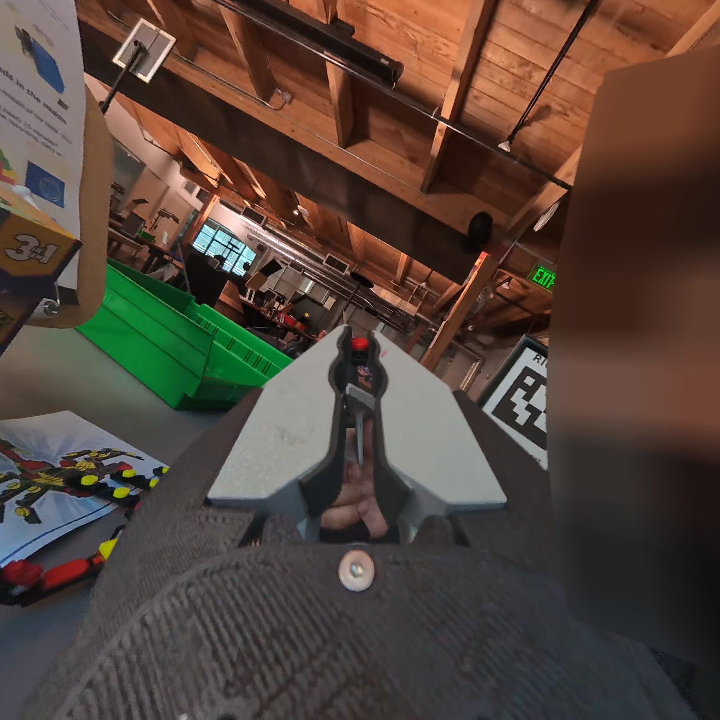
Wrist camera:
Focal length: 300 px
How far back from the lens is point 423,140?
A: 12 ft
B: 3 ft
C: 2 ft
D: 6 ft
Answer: A
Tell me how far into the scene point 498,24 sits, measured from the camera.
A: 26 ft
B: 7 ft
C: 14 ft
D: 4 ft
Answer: B
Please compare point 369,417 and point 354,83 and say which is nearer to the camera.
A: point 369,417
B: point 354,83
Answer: A
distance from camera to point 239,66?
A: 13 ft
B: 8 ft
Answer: A
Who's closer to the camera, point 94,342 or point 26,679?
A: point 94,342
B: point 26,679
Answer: B
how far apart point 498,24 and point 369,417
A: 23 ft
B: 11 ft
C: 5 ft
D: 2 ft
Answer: B
